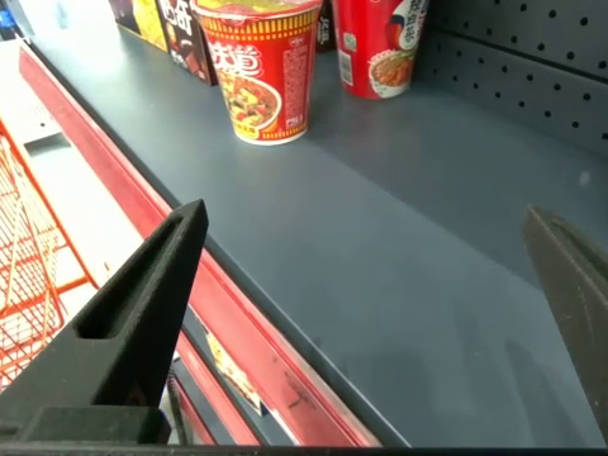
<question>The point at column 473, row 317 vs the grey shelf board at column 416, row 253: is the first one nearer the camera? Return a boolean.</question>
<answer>true</answer>
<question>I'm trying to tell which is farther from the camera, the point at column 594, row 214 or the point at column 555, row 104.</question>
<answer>point at column 555, row 104</answer>
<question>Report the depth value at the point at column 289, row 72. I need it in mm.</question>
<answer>347</answer>
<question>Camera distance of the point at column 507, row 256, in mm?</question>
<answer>258</answer>
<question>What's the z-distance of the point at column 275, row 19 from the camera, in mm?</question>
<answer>312</answer>
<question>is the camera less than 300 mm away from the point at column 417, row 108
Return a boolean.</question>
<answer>false</answer>
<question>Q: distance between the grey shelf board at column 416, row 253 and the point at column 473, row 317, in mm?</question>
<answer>55</answer>
